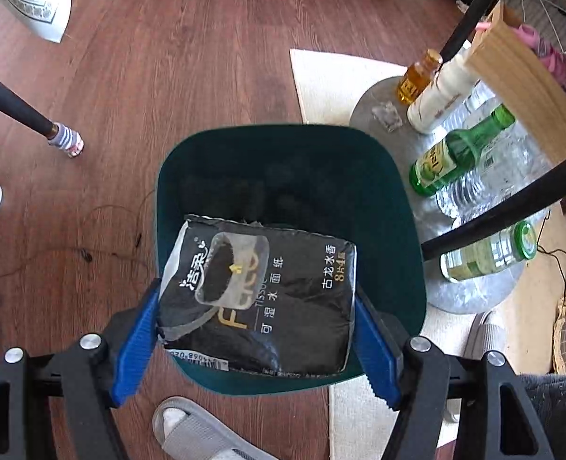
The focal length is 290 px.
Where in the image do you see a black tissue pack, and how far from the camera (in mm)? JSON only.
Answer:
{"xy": [261, 292], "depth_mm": 103}

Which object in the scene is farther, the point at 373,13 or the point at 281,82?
the point at 373,13

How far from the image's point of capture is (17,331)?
376 mm

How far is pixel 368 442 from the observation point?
44.7 centimetres

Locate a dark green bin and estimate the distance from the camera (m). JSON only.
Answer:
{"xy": [393, 198], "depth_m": 0.274}

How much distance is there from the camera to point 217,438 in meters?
0.386

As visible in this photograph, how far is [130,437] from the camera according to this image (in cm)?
38.0

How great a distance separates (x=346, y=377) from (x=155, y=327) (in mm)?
171

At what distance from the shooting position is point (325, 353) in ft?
0.313

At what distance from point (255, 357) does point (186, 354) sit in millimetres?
24

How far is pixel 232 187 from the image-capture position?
14.09 inches

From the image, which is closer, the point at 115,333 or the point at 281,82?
the point at 115,333

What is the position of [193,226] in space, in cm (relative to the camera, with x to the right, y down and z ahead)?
(-3.5, -0.1, 11.2)

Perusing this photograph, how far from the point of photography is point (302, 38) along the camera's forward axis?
67.3 cm

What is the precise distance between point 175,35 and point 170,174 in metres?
0.625

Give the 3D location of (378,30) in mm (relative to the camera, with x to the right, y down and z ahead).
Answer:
(333, -640, 752)

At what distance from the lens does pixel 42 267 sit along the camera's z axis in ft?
1.385

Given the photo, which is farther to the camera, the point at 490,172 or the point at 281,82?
the point at 281,82

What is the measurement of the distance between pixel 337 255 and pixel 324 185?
271mm

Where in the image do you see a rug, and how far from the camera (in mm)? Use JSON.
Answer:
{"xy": [331, 84], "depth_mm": 638}
